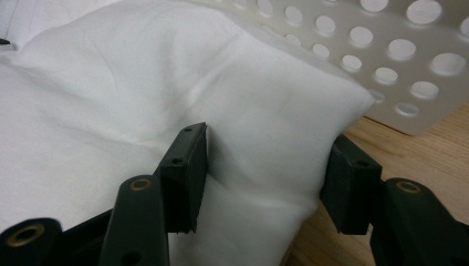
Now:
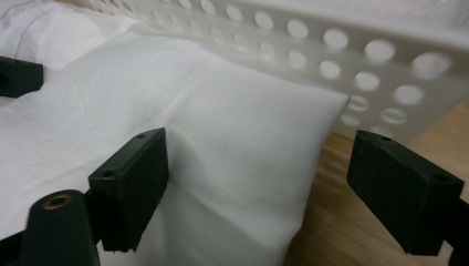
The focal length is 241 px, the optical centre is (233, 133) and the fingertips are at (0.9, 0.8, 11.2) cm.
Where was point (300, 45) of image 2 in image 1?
[331, 9]
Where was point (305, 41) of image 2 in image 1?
[339, 3]
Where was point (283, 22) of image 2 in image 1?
out of view
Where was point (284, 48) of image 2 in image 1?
[312, 12]
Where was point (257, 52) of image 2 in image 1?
[282, 19]
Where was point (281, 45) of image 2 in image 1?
[309, 10]
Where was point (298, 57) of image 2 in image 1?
[327, 22]
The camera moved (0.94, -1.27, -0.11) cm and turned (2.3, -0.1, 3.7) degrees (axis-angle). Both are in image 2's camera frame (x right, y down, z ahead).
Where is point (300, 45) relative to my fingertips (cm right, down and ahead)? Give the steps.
In image 1: (331, 9)
Lens distortion: small
Without the rotation = (331, 9) rotated by (-2.3, 0.1, -3.7) degrees = (322, 15)
Parallax in y = 15 - 45 = -30 px
Pixels from centre = 15 - 133 = -118 px
Depth = (focal length * move down - pixels from centre * move ahead) / parallax = (241 * (-1.27) - (-118) * (-0.11)) / (-30) = (-306.07 - 12.98) / (-30) = -319.05 / (-30) = 10.6 cm
Right of the camera = (x - centre x) * depth / focal length = (300 - 233) * 10.6 / 241 = 2.9 cm
Down from the camera = (y - centre y) * depth / focal length = (45 - 133) * 10.6 / 241 = -3.9 cm
Offset = (right, down, depth) - fingertips = (2.9, -3.9, 10.6) - (0.9, 0.8, 11.2) = (2.0, -4.7, -0.6) cm
Between the fingers? no
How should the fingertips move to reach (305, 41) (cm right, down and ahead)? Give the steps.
In image 1: (339, 3)
Lens distortion: small
Without the rotation = (339, 3) rotated by (-2.3, 0.1, -3.7) degrees = (329, 9)
Parallax in y = 9 - 41 = -32 px
Pixels from centre = 9 - 133 = -124 px
Depth = (focal length * move down - pixels from centre * move ahead) / parallax = (241 * (-1.27) - (-124) * (-0.11)) / (-32) = (-306.07 - 13.64) / (-32) = -319.71 / (-32) = 10.0 cm
Right of the camera = (x - centre x) * depth / focal length = (305 - 233) * 10.0 / 241 = 3.0 cm
Down from the camera = (y - centre y) * depth / focal length = (41 - 133) * 10.0 / 241 = -3.8 cm
Offset = (right, down, depth) - fingertips = (3.0, -3.8, 10.0) - (0.9, 0.8, 11.2) = (2.1, -4.6, -1.2) cm
Between the fingers? no
